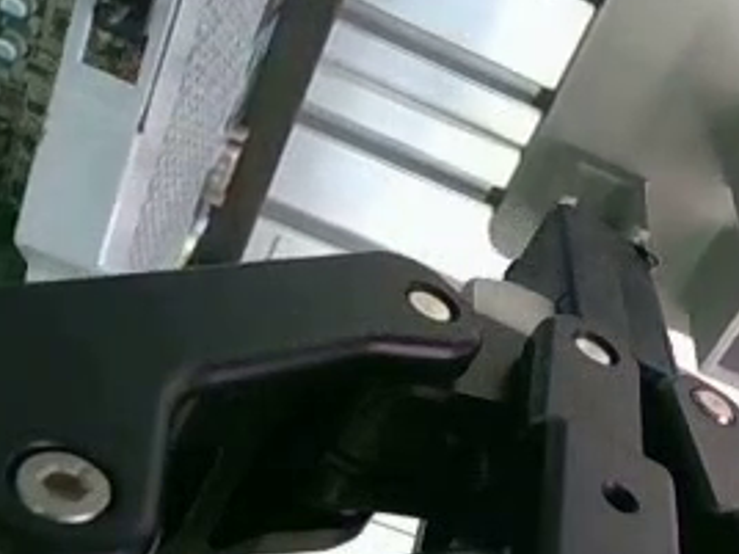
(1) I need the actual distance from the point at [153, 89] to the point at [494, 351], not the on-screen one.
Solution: That's roughly 100 millimetres.
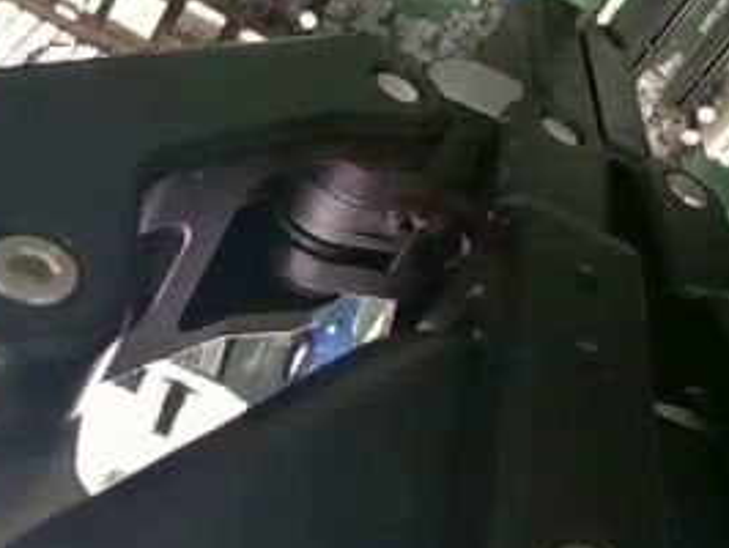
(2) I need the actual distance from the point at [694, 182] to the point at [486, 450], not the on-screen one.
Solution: That's roughly 69 millimetres.
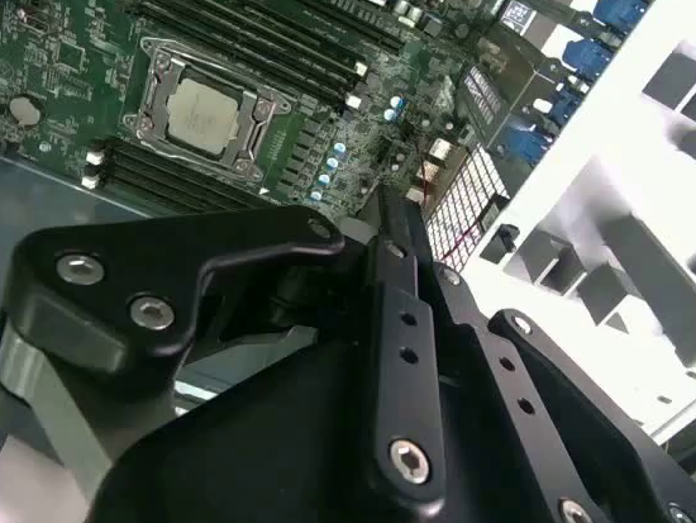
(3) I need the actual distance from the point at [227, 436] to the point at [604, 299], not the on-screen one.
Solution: That's roughly 396 millimetres.
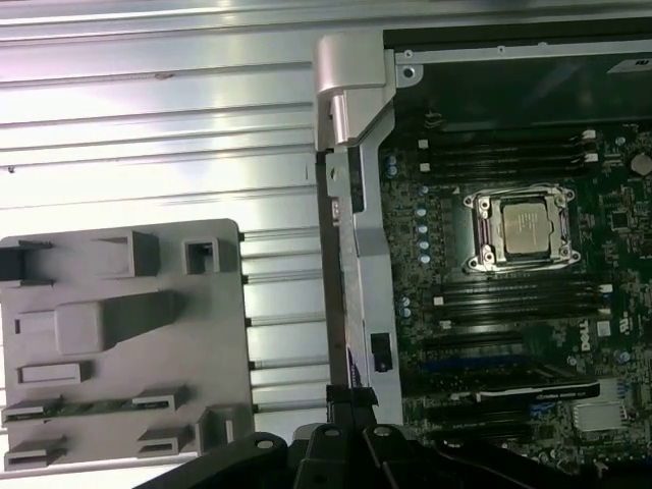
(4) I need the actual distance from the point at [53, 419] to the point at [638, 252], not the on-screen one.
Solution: That's roughly 548 millimetres.
